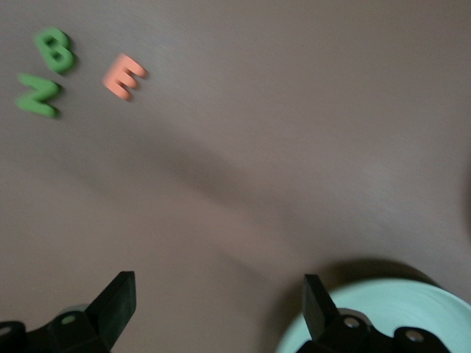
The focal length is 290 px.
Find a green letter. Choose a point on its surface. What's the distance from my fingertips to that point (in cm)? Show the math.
Where the fingertips would meet: at (219, 287), depth ≈ 16.4 cm
Green letter: at (46, 90), depth ≈ 24.1 cm
Forward = object depth - fingertip depth = 24.1 - 16.4 = 7.7 cm
Right of the fingertips ≈ -15.3 cm
Down from the fingertips ≈ -13.9 cm
Distance = sqrt(forward^2 + right^2 + down^2) = sqrt(7.7^2 + (-15.3)^2 + (-13.9)^2) = 22.1 cm
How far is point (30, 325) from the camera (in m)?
0.278
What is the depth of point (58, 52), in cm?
23.6
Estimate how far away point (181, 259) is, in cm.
26.4
